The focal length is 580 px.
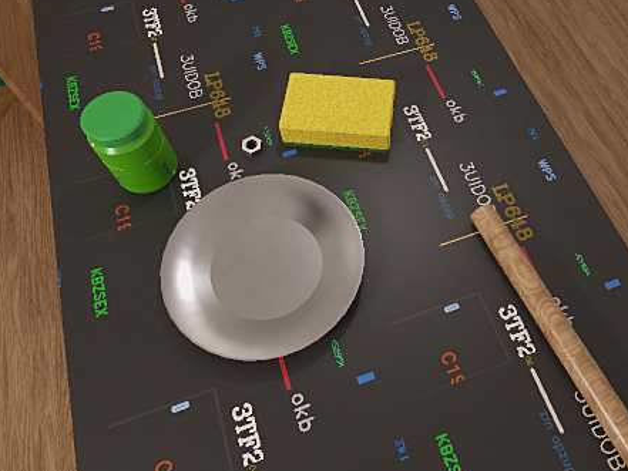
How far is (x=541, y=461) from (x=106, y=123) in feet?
1.552

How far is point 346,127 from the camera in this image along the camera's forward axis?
0.590 meters

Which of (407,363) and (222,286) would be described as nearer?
(407,363)

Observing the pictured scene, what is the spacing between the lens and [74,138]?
66.0 cm

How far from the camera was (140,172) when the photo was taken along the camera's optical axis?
58.2 centimetres

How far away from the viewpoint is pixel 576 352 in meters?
0.476

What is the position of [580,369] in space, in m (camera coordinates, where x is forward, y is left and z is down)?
(0.472, -0.224, 0.114)

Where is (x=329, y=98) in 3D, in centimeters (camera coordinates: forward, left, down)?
(60.8, -1.7, -14.5)

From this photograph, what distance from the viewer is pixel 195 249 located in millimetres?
575

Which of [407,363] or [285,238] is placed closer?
[407,363]

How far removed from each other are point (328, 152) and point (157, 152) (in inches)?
6.62

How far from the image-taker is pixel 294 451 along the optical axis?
0.497 metres

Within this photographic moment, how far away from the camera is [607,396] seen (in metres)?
0.458

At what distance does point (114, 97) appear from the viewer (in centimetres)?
55.4

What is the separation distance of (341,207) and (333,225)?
1.9 cm

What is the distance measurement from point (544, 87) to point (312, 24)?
114.2cm
